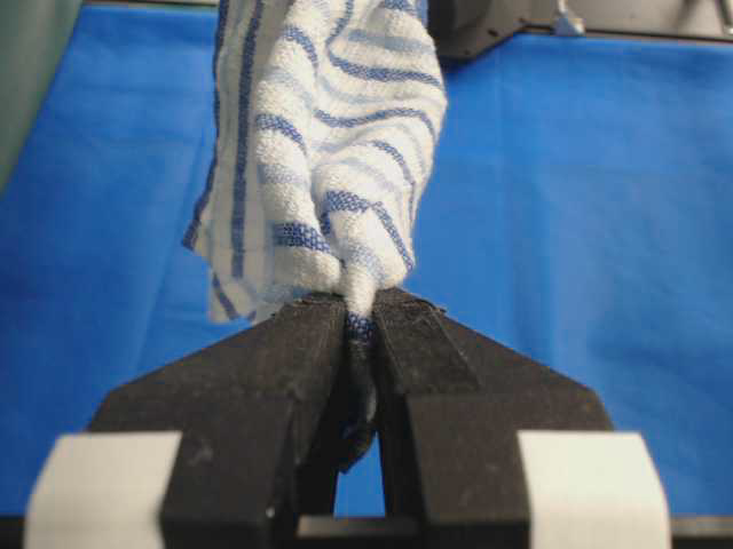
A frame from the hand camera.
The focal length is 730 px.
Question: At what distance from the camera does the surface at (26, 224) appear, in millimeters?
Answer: approx. 605 millimeters

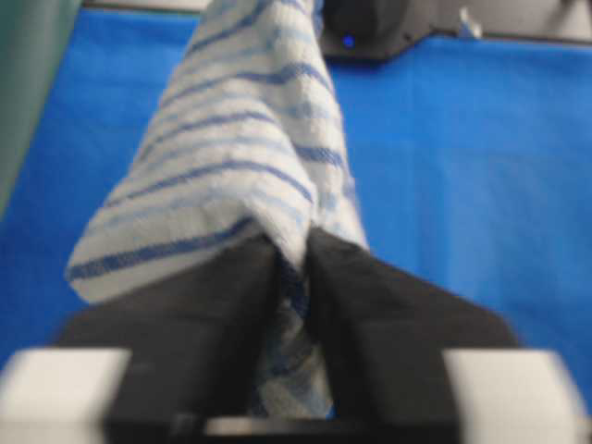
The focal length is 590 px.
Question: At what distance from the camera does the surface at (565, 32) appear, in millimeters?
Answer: approx. 759 millimeters

